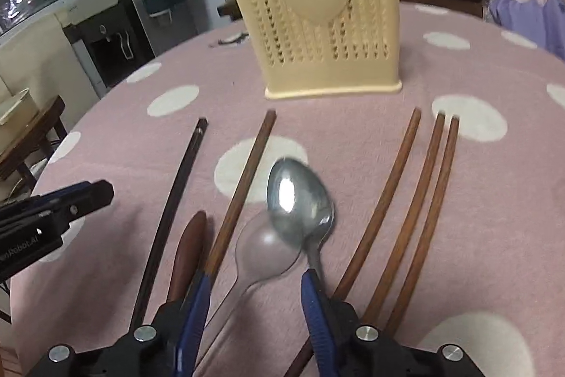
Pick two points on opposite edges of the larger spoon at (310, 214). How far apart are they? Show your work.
Physical span ~ 3.4 cm
Edges: (280, 235), (332, 200)
Span in the image = sqrt((332 - 280)**2 + (235 - 200)**2) = 63 px
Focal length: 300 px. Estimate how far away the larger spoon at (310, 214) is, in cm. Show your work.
Distance from the camera = focal length * physical span / span in the image = 300 * 3.4 / 63 = 16.2 cm
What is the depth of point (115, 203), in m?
0.23
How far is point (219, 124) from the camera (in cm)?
26.6
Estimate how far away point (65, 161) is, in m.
0.32
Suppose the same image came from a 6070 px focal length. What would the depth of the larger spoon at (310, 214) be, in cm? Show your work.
Distance from the camera = focal length * physical span / span in the image = 6070 * 3.4 / 63 = 327.6 cm
